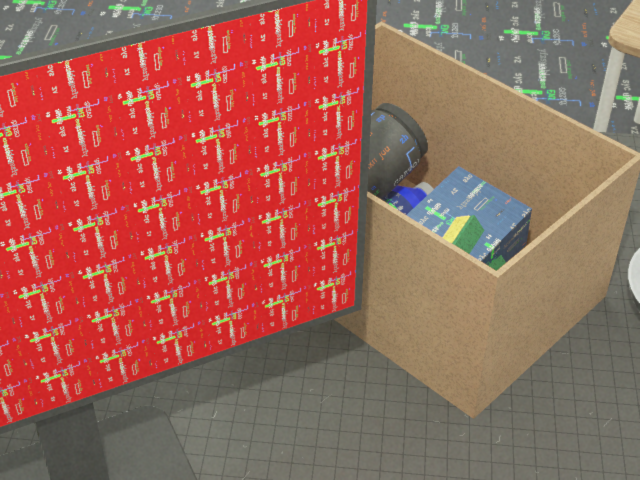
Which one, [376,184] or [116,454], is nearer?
[116,454]

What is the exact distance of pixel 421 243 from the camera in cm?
110.5

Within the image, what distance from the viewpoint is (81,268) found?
908 millimetres

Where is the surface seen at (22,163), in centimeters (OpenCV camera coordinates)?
(-22.2, -5.7, 81.5)

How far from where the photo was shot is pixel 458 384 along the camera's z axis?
118.5 cm

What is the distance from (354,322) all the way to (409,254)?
0.174 metres

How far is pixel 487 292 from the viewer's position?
1.069 meters

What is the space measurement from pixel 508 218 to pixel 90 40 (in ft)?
2.004

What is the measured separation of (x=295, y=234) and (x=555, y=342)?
1.408 ft

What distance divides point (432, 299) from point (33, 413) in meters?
0.416

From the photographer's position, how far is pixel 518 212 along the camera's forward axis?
1.249 meters

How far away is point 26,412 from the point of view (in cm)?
99.0

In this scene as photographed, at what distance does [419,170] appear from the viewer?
145.8 cm

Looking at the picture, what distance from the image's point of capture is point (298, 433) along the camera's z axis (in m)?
1.182

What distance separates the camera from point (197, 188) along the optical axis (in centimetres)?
90.8

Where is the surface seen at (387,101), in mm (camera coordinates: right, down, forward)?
(88, -181, 1433)

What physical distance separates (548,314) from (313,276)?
31.1 cm

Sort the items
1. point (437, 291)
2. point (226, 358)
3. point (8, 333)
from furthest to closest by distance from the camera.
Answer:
point (226, 358), point (437, 291), point (8, 333)

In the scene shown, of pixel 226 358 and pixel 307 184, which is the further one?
pixel 226 358

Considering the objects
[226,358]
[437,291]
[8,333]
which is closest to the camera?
[8,333]

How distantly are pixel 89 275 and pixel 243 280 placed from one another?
0.151 m

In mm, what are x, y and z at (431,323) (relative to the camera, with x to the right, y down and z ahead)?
(119, 89, 1163)

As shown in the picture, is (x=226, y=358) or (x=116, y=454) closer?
(x=116, y=454)
